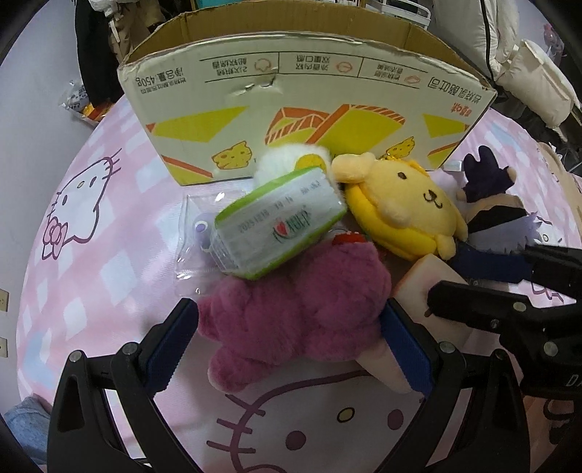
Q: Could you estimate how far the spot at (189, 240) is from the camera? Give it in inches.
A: 5.9 in, roughly.
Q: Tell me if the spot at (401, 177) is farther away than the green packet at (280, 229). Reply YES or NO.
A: YES.
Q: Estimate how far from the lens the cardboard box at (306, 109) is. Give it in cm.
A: 11.1 cm.
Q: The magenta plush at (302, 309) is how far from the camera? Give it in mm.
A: Around 93 mm.
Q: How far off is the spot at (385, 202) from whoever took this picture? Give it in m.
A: The spot at (385, 202) sits about 0.117 m away.
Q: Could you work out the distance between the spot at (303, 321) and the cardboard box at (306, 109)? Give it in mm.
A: The distance is about 110 mm.
